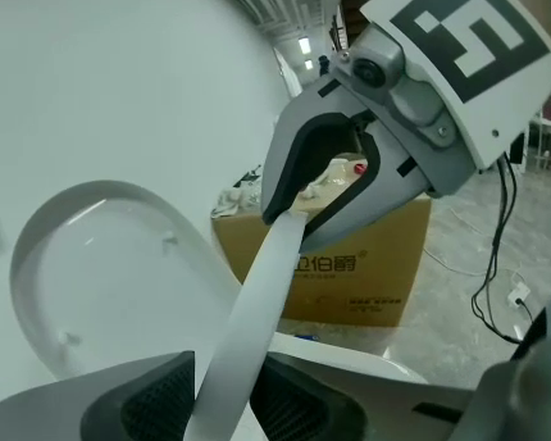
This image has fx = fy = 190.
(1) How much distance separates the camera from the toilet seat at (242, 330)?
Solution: Around 8.5 cm.
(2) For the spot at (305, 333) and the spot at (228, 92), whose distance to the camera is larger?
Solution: The spot at (228, 92).
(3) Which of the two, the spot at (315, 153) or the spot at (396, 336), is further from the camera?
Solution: The spot at (396, 336).
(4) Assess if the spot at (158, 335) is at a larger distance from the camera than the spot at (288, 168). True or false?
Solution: True.
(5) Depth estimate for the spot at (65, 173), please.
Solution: Around 28.5 cm.
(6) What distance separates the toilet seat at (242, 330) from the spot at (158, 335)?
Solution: Around 31.7 cm.
